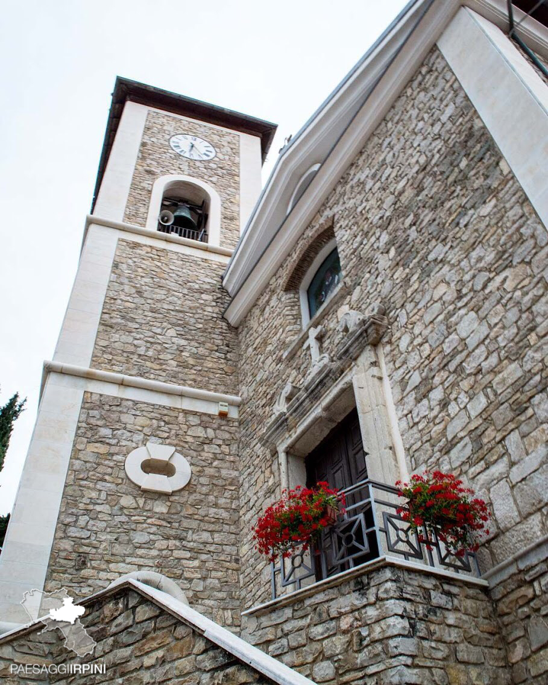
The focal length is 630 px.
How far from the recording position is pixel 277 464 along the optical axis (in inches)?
272

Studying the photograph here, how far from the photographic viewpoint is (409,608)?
11.1 feet

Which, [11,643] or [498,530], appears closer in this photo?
[498,530]

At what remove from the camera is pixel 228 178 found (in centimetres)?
1327

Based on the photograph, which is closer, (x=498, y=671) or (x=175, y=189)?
(x=498, y=671)

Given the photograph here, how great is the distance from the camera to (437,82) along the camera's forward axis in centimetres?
611

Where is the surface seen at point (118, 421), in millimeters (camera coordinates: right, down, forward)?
(-1916, 969, 7820)

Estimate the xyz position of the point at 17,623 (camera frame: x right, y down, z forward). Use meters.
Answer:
(-2.34, 2.55, 5.77)

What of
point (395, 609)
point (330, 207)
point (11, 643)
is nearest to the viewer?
point (395, 609)

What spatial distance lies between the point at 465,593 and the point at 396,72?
5.21 m

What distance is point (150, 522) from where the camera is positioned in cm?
702

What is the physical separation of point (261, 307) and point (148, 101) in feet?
26.2

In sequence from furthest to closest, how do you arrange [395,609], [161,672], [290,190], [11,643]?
[290,190], [11,643], [161,672], [395,609]

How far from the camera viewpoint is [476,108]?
17.4 ft

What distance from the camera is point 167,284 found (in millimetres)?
9906

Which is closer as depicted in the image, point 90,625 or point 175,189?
point 90,625

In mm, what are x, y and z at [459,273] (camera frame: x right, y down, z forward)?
(1446, -538, 4945)

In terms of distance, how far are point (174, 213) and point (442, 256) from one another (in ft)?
24.5

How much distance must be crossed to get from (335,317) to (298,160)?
2.92 meters

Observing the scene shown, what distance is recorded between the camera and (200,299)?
9984 mm

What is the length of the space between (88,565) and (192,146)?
977cm

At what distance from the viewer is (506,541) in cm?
375

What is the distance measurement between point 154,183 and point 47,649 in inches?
359
